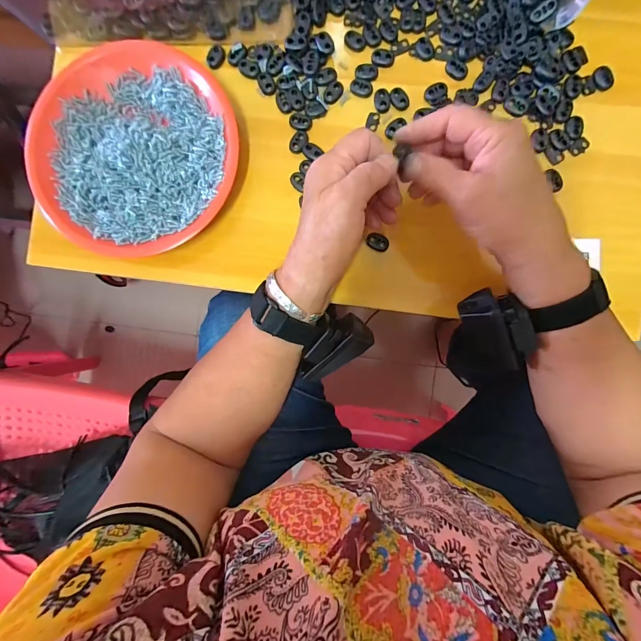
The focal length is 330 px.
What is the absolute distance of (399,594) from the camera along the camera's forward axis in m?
0.19

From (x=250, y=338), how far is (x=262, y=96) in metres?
0.24

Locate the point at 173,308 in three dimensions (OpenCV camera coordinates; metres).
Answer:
(-0.372, -0.031, 0.828)

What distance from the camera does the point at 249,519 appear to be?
0.22 meters

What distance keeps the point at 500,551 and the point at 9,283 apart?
127.9 cm

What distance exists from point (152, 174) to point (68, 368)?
1.963ft

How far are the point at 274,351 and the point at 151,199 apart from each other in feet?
0.62

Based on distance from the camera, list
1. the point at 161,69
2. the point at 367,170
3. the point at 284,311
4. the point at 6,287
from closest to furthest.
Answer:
the point at 367,170 → the point at 284,311 → the point at 161,69 → the point at 6,287

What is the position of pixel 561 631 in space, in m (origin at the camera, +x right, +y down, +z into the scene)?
(0.119, 0.154, 0.162)

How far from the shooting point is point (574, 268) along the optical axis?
0.741ft

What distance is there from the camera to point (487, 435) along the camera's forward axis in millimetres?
369

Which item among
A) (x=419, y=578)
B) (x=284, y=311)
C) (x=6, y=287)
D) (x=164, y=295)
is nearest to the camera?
(x=419, y=578)

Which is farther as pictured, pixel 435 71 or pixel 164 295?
pixel 164 295

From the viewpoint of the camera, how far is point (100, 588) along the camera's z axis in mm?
166

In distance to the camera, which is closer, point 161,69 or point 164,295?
point 161,69

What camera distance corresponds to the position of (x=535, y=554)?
199 millimetres

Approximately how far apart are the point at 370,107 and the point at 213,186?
169 millimetres

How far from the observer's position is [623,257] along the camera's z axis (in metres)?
0.31

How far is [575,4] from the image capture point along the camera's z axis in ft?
0.91

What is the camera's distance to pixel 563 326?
232 mm

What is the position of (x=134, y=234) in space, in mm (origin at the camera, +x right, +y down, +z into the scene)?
(-172, -79, 303)

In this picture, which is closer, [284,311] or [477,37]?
[284,311]

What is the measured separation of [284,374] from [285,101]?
260 mm
